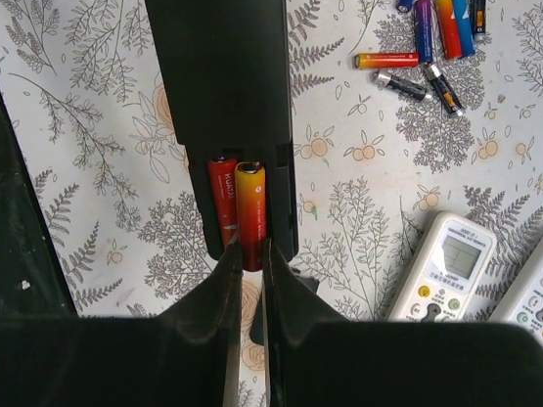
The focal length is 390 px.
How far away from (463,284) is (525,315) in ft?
0.180

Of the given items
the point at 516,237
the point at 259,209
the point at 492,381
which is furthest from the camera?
the point at 516,237

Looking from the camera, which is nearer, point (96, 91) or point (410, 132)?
point (96, 91)

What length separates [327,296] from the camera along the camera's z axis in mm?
286

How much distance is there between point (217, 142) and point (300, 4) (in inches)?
7.45

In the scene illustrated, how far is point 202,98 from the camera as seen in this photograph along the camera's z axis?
0.369 ft

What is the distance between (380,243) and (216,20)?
224mm

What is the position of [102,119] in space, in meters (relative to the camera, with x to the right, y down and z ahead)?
(-0.114, -0.056, 0.254)

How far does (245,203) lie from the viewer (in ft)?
0.425

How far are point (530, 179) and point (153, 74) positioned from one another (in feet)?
0.951

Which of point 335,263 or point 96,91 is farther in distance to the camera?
point 335,263

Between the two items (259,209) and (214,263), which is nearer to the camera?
(259,209)

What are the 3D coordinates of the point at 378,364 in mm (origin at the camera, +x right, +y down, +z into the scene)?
(9, 13, 32)

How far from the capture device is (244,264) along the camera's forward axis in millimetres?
143

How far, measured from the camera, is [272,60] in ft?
0.345

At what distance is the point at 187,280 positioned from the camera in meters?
0.272

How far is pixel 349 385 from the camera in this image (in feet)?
0.102

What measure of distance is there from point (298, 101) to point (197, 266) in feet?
0.449

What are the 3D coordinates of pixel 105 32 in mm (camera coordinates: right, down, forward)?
(-110, -113, 249)

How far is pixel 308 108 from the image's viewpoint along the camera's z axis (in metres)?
0.271

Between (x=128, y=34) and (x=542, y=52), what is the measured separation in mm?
300

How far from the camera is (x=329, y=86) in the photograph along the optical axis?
0.891 ft

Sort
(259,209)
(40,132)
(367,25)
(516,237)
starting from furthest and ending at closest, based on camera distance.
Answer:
(516,237) → (367,25) → (40,132) → (259,209)
